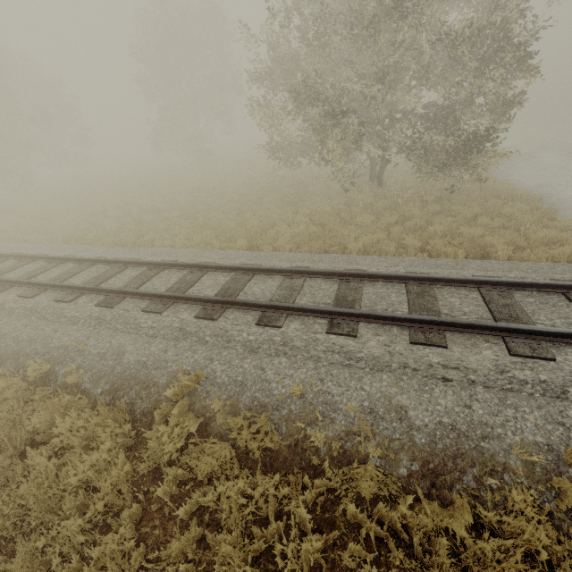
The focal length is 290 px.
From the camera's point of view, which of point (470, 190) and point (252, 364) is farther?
point (470, 190)

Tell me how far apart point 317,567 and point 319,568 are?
2 centimetres

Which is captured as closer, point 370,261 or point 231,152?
point 370,261

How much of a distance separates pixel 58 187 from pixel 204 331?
3216 centimetres

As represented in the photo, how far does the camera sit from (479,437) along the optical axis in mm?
3527

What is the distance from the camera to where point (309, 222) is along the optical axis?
479 inches

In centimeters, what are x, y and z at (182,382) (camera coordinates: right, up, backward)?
(-173, -161, -479)

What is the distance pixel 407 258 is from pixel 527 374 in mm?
4212

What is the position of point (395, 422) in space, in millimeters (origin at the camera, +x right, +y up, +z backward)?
(1457, -1814, -3807)

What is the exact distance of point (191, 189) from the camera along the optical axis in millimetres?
19188

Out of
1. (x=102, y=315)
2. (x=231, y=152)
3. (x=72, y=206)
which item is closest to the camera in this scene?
(x=102, y=315)

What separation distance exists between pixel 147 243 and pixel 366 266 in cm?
874

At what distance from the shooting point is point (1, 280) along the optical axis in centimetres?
831

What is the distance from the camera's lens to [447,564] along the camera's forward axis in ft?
8.83

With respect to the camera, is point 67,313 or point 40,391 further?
point 67,313

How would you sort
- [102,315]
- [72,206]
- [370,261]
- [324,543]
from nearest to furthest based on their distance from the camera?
[324,543], [102,315], [370,261], [72,206]

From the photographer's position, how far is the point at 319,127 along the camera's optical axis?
34.9 ft

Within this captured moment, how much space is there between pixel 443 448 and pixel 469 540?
0.92 meters

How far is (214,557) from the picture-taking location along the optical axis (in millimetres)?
2879

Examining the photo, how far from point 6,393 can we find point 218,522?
4471mm

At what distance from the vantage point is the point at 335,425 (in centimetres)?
390

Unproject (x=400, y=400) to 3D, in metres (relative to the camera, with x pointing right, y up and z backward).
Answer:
(1.62, -1.62, -4.03)

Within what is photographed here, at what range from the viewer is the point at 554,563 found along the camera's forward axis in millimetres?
2742
